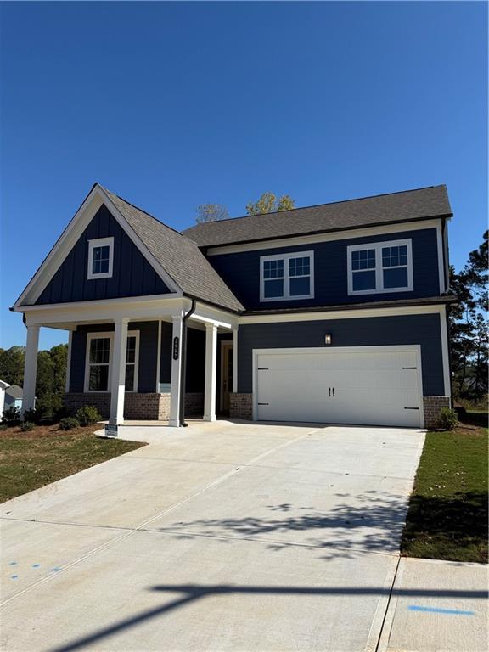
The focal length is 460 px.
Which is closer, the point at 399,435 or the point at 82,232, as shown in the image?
the point at 399,435

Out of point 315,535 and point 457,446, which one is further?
point 457,446

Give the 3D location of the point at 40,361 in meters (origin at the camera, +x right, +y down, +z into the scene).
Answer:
(-26.94, 4.65, 60.88)

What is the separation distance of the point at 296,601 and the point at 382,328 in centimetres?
1187

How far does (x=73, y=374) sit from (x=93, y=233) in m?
5.59

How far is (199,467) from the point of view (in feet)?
28.4

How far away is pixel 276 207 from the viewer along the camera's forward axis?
35719mm

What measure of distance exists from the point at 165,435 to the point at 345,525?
7012mm

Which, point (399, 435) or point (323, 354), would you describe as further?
point (323, 354)

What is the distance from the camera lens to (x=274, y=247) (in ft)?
57.6

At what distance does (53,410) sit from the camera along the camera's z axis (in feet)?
49.2

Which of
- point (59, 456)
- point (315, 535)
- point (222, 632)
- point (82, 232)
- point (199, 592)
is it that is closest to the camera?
point (222, 632)

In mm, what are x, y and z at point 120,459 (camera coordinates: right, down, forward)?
(-2558, 2769, 9555)

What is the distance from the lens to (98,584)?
424 cm

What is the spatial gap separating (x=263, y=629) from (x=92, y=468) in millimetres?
6463

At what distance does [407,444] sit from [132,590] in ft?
27.3

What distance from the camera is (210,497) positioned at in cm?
687

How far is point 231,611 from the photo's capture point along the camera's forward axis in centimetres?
363

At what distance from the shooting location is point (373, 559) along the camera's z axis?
455cm

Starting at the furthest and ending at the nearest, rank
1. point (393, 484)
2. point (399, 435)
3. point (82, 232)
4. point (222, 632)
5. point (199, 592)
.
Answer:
point (82, 232)
point (399, 435)
point (393, 484)
point (199, 592)
point (222, 632)

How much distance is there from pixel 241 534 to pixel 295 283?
12.6 metres

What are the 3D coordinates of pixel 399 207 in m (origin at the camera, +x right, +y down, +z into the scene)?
(5.63, -4.30, 16.75)

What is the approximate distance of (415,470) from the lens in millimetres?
8172
